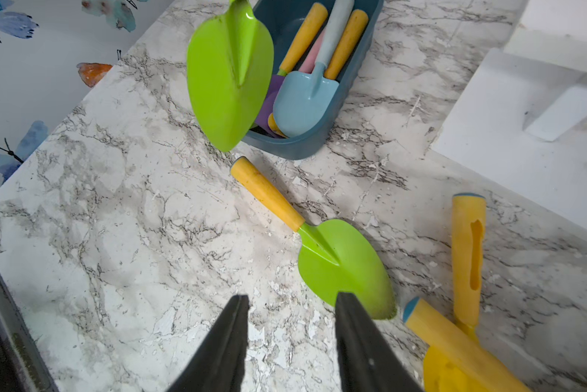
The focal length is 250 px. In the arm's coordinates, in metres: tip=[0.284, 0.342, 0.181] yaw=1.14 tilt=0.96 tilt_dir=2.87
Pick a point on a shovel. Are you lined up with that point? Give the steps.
Shovel: pixel (229, 74)
Where the gripper would land if it went straight down: (324, 309)
Error right in the picture ≈ -0.047 m
Error up in the picture ≈ 0.142 m
Picture right, in the arm's axes = (cos(yaw), sin(yaw)) = (cos(1.14), sin(1.14)) = (0.418, 0.909)
Picture up, in the arm's axes = (-sin(yaw), cos(yaw)) = (-0.909, 0.418)
Move = error right × picture right + error up × picture up = -0.047 × (0.418, 0.909) + 0.142 × (-0.909, 0.418) = (-0.149, 0.017) m
Target = tip + move = (0.284, 0.342) + (-0.149, 0.017) = (0.135, 0.359) m
Length of the move = √((-0.149)² + 0.017²) = 0.150 m
Lined up (within 0.02 m)? 0.150 ≥ 0.02, so no
